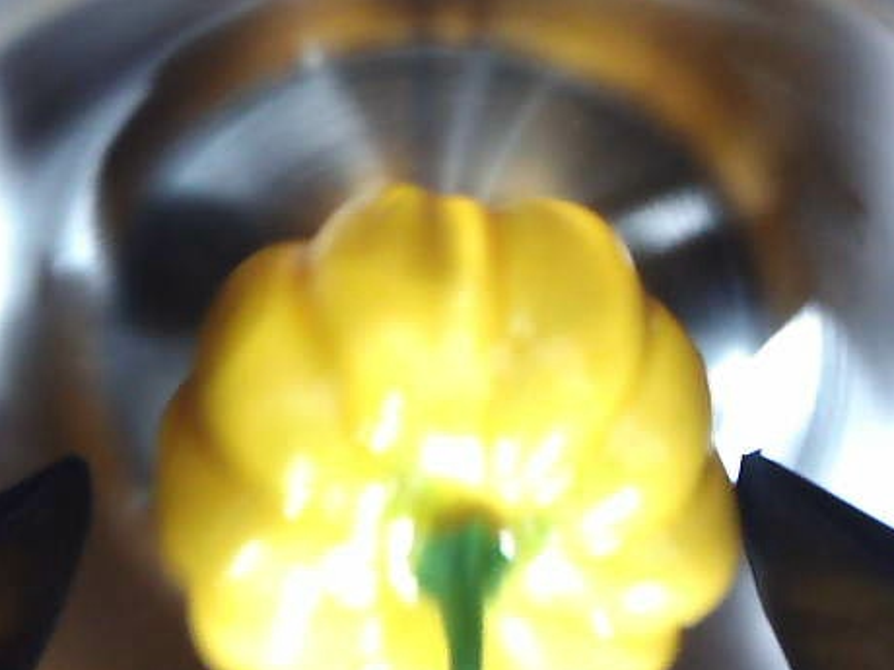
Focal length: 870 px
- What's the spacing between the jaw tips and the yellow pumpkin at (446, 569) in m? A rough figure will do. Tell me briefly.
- From the end effector fingertips to the yellow pumpkin at (446, 569) it is 0.03 meters.
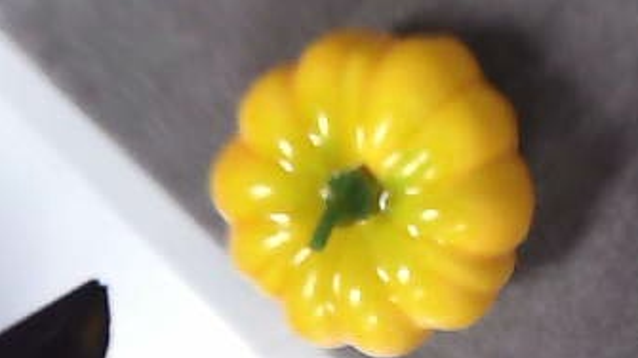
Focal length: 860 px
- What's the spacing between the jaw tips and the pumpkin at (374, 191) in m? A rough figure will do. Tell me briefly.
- From the end effector fingertips to the pumpkin at (374, 191) it is 0.08 meters.
